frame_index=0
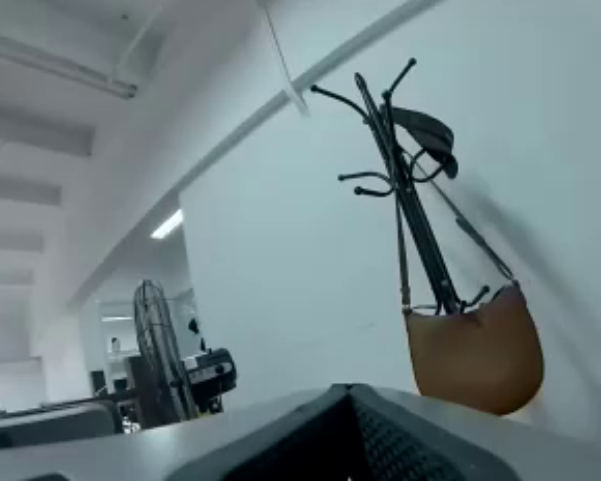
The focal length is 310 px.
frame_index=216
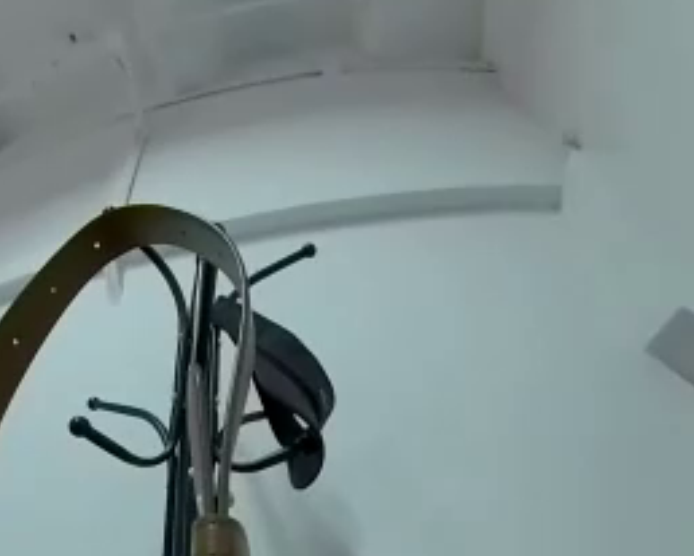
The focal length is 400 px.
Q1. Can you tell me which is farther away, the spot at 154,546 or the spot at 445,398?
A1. Probably the spot at 445,398.

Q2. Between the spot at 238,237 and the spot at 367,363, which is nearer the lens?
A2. Going with the spot at 367,363.

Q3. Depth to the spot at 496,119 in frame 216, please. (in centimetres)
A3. 138.1 cm from the camera.

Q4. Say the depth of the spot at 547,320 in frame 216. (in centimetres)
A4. It's roughly 86.4 cm from the lens.

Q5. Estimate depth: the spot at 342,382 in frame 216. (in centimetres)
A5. The depth is 75.1 cm.

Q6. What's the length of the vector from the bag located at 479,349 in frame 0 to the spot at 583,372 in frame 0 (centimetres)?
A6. The distance is about 47.6 cm.

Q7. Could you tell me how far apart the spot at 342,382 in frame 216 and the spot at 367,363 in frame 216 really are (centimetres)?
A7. About 6.2 cm apart.

